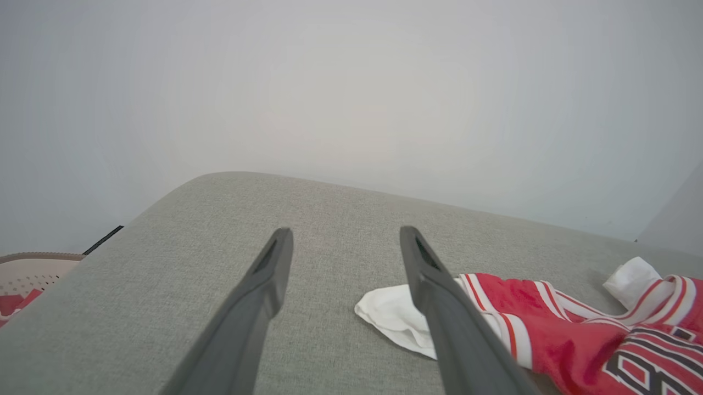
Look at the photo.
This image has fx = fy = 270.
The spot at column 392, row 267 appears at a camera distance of 27.2 cm.
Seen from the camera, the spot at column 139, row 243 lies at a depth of 27.3 cm.
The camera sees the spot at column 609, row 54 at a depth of 43.7 cm.
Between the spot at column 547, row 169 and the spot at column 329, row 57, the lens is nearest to the spot at column 329, row 57.
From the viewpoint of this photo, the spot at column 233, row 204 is 34.4 cm away.
